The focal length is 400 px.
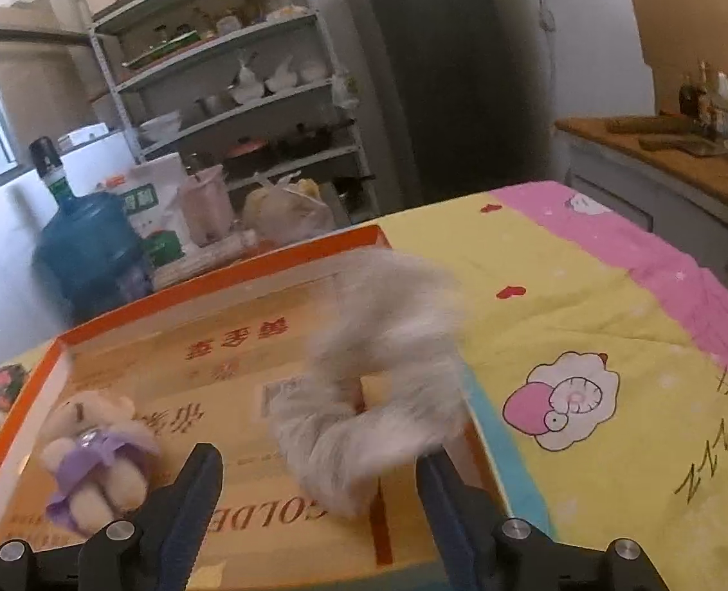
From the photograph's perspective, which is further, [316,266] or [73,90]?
[73,90]

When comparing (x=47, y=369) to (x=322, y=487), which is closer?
(x=322, y=487)

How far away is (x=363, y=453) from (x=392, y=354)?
35mm

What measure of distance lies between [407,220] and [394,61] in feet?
4.65

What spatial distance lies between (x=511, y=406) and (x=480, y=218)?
20.9 cm

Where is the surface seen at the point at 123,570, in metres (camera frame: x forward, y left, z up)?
(0.052, 0.046, -0.052)

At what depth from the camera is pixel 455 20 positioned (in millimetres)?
1356

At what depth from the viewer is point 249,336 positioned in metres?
0.26

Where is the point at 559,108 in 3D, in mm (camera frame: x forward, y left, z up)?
(1521, -904, 877)

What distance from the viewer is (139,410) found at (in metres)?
0.21

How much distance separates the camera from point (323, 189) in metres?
1.43

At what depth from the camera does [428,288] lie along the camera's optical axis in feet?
0.45

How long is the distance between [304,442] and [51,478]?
0.621 ft

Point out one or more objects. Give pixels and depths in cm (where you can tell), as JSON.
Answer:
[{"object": "blurred fabric scrunchie", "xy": [376, 397]}, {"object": "cartoon tablecloth", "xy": [620, 358], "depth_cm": 16.9}]

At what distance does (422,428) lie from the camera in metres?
0.12

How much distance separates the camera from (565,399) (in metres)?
0.16

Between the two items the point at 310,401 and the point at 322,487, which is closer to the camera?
the point at 322,487

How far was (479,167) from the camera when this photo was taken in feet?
5.69
